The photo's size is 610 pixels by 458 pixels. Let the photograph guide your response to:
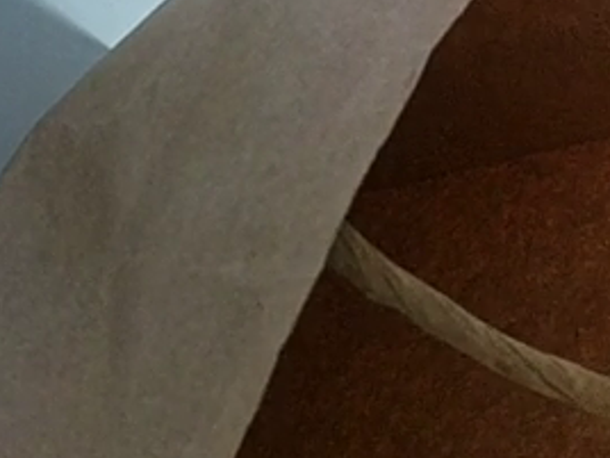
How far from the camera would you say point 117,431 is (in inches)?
3.80

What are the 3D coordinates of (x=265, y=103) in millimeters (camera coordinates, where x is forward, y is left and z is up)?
(105, 5, 17)

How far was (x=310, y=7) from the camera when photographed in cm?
10.9

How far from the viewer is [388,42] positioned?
0.309ft

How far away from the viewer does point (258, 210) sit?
0.310 ft

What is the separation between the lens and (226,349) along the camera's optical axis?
0.285 ft

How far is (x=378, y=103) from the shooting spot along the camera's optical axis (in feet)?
0.294

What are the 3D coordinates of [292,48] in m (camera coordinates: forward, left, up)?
(0.107, 0.001, 0.025)

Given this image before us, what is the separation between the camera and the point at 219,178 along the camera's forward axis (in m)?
0.104

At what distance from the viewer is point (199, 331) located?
0.303 ft

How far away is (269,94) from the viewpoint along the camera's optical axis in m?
0.105
